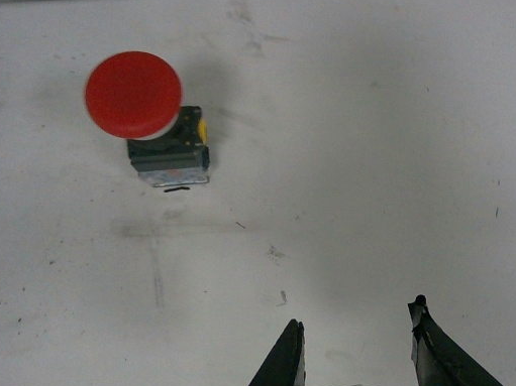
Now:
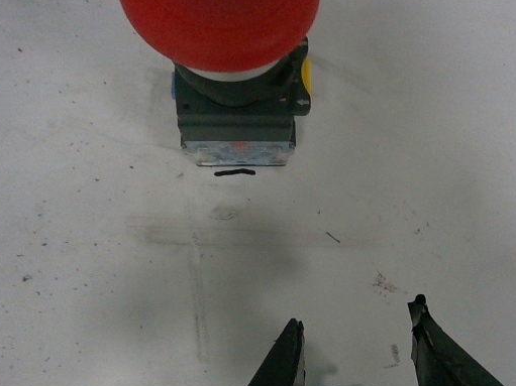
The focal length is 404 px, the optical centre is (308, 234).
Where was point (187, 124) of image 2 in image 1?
[137, 162]
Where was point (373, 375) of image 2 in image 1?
[269, 310]
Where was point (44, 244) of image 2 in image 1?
[61, 241]
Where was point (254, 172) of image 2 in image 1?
[189, 188]
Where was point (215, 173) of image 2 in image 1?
[164, 191]
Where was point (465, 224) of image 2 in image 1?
[329, 210]
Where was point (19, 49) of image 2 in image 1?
[42, 125]
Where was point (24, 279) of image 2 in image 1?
[50, 263]
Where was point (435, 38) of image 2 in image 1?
[308, 90]
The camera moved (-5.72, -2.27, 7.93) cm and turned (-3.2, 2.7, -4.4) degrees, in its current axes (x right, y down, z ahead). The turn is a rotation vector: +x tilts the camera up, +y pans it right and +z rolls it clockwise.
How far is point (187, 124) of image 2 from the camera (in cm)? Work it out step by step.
In image 1: (137, 162)
Lens distortion: small
Without the rotation = (137, 162) rotated by (3.2, -2.7, 4.4) degrees = (119, 122)
Parallax in x = 119 - 187 = -68 px
Pixels from centre = 119 - 308 = -189 px
Depth = (focal length * move right - pixels from centre * move ahead) / parallax = (404 * (-5.72) - (-189) * 7.93) / (-68) = (-2310.88 - (-1498.77)) / (-68) = -812.11 / (-68) = 11.9 cm
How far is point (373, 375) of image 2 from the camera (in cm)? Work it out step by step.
In image 1: (269, 310)
Lens distortion: small
Without the rotation = (269, 310) rotated by (3.2, -2.7, 4.4) degrees = (245, 283)
Parallax in x = 245 - 373 = -128 px
Pixels from centre = 245 - 308 = -63 px
Depth = (focal length * move right - pixels from centre * move ahead) / parallax = (404 * (-5.72) - (-63) * 7.93) / (-128) = (-2310.88 - (-499.59)) / (-128) = -1811.29 / (-128) = 14.2 cm
